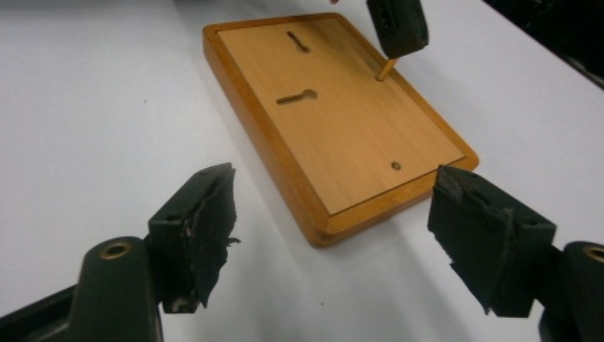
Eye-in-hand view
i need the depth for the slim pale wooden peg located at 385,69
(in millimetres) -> 211
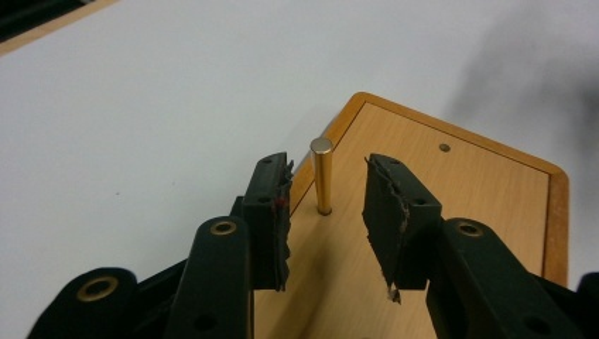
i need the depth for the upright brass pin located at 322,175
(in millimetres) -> 114
